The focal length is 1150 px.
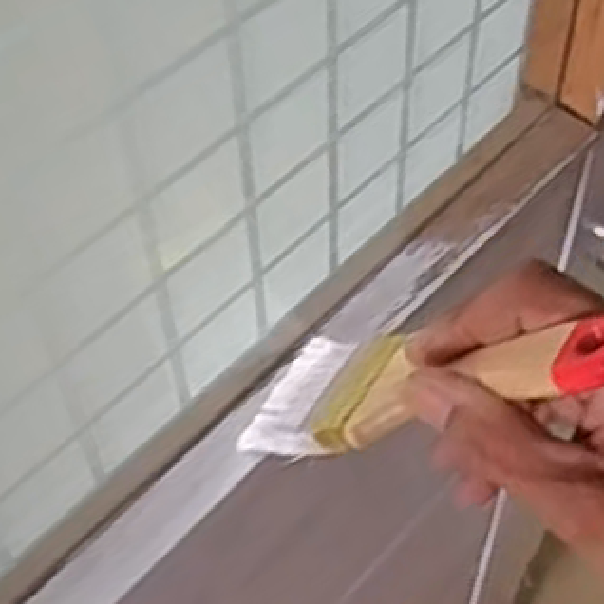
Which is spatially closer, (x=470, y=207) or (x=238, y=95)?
(x=238, y=95)

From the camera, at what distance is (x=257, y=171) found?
341 mm

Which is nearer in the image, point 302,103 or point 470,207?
point 302,103

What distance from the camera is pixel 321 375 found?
16.00 inches

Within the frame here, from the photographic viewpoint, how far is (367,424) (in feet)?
1.175

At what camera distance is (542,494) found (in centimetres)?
31.8

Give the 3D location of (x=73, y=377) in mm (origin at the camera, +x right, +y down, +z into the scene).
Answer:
(-65, 21, 339)

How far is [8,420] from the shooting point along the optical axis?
1.059 ft

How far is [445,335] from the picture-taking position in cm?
34.1

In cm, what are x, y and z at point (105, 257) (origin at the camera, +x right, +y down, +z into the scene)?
(-5.2, -1.2, 31.1)

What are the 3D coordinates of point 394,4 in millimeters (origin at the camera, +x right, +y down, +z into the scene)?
(28, -90, 345)

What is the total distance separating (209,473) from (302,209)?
0.332 ft

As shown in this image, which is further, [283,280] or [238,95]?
[283,280]

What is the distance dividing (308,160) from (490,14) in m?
0.095

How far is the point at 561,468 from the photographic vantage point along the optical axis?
0.318 metres

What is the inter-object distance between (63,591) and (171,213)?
0.146 m

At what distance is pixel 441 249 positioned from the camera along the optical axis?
46.0cm

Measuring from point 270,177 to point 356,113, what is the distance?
40 millimetres

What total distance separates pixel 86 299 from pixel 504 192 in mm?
216

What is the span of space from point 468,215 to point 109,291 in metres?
0.193

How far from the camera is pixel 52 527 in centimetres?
37.7
